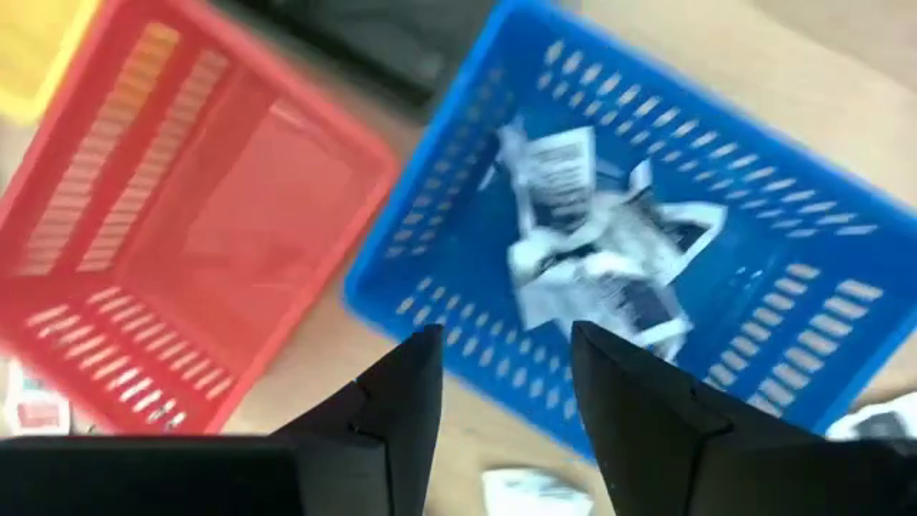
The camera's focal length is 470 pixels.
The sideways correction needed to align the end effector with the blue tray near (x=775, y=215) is 4.2 inches right.
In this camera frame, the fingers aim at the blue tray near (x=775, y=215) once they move up.
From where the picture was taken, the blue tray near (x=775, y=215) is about 6.7 inches away.
